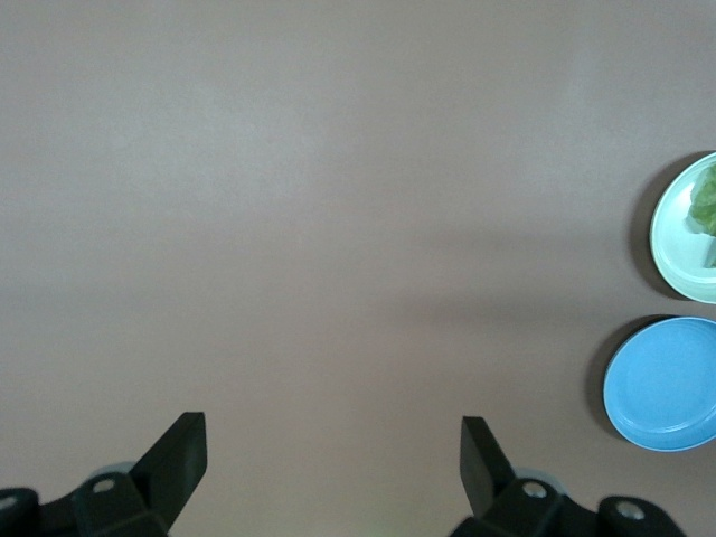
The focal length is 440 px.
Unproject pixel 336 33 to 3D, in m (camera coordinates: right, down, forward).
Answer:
(-0.031, -0.294, 0.527)

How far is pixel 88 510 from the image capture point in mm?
96

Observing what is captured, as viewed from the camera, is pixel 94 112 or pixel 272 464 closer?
pixel 94 112

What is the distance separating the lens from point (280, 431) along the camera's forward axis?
0.626 meters

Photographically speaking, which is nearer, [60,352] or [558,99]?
[558,99]

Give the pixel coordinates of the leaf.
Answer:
(705,209)

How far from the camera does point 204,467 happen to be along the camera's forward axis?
0.149 meters

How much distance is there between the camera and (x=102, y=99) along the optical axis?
54.2cm

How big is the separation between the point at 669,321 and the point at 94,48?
820mm

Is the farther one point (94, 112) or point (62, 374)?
point (62, 374)

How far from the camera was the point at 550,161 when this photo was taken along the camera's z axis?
55.5cm

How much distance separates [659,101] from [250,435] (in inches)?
27.85

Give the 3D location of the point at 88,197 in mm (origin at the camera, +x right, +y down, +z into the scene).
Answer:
(-358, -100, 565)

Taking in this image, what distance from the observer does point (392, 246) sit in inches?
22.65

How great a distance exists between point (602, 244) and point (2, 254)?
2.640 feet

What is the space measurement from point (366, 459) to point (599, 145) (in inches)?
21.01

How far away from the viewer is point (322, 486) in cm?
64.2

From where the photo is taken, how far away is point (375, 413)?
62.0 centimetres
